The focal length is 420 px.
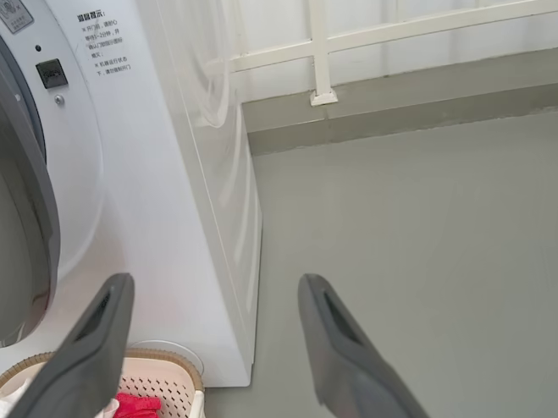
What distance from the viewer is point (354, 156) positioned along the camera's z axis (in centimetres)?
111.7

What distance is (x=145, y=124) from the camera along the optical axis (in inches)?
14.07

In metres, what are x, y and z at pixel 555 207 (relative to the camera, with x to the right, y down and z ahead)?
(0.503, -0.002, 0.854)

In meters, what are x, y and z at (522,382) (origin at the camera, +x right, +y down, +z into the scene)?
(0.305, 0.221, 0.576)

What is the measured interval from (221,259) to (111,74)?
0.812ft

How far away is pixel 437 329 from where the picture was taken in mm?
658

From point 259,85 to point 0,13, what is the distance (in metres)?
1.017

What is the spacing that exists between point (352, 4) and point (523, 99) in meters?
0.506

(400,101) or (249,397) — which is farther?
(400,101)

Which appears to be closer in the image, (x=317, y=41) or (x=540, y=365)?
(x=540, y=365)

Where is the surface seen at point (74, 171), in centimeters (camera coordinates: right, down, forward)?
(-20.9, -3.9, 40.0)

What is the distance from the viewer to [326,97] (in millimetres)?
1244

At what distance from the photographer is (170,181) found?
390mm

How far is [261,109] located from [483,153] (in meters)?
0.595

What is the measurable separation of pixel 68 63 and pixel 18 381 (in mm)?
426

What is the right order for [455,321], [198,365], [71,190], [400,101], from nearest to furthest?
1. [71,190]
2. [198,365]
3. [455,321]
4. [400,101]

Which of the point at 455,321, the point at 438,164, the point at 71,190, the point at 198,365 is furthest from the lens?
the point at 438,164

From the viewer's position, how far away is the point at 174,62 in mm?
382

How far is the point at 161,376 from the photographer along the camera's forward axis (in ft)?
1.647

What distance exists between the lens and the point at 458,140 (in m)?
1.111

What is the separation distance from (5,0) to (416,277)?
69.6cm

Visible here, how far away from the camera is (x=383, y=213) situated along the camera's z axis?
0.910 m

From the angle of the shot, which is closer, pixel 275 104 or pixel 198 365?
pixel 198 365
